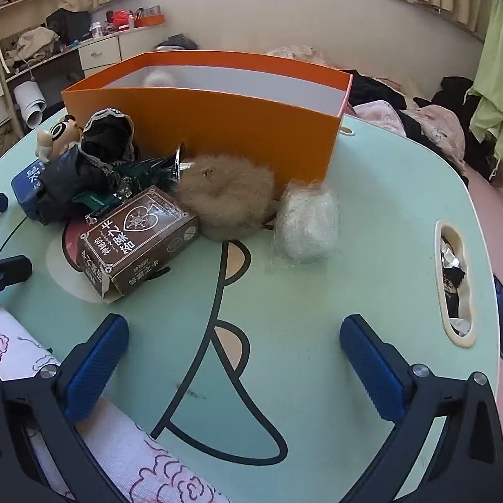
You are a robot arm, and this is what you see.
Input: How wide is the brown fur ball from the gripper's point of view (m)? Roughly is fine.
Output: Roughly 0.05 metres
Input: What's the camera's distance to the brown card box at x=128, y=245 (m)? Roughly is fine.
Output: Roughly 0.12 metres
Input: Which of these is closer to the viewer: the orange box at x=274, y=112 or the brown fur ball?
Output: The orange box
Input: How long would a straight line from the brown card box at x=128, y=245 to the brown fur ball at x=228, y=191 be (m)? Roughly is fine.
Output: Roughly 0.06 metres
